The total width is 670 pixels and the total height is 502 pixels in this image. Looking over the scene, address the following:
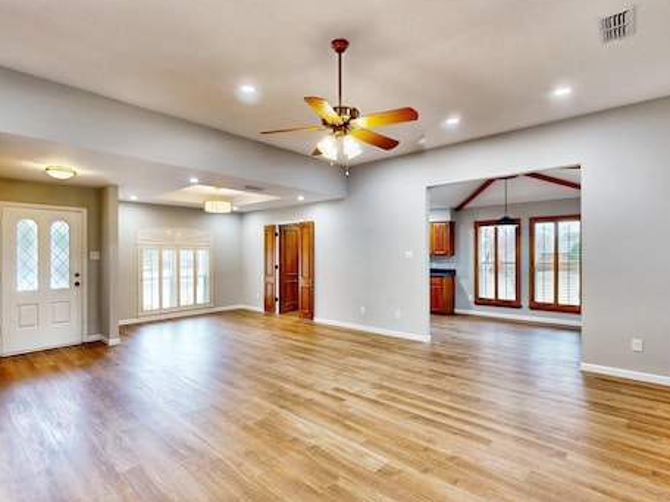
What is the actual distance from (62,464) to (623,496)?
3508 millimetres

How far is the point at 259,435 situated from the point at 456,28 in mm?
3371

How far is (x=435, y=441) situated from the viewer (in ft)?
9.35

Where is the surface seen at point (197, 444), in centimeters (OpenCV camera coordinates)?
(-102, 144, 279)

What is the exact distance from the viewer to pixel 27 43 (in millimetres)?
2881

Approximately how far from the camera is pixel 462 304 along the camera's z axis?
8.93 metres

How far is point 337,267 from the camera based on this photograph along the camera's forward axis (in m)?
7.34

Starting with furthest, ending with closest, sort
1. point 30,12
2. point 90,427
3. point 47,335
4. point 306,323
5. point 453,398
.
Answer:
1. point 306,323
2. point 47,335
3. point 453,398
4. point 90,427
5. point 30,12

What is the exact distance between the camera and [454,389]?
3923 millimetres

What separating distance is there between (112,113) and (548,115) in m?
4.83

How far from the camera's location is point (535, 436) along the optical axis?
2.92 metres

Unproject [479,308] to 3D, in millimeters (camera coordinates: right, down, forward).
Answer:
(3275, 1324, 8658)

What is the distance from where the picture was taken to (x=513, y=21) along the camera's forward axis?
2.68 metres

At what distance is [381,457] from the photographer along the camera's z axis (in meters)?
2.62

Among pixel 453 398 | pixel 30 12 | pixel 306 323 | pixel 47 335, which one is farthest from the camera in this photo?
pixel 306 323

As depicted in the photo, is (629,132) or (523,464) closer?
(523,464)

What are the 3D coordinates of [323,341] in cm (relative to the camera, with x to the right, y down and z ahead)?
(-18, 146, 608)

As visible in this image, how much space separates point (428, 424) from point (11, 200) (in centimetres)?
617

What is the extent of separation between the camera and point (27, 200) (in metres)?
5.44

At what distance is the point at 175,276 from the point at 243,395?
17.6 feet

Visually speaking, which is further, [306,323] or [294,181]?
[306,323]

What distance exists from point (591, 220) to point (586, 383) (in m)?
1.84

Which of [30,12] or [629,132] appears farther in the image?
[629,132]
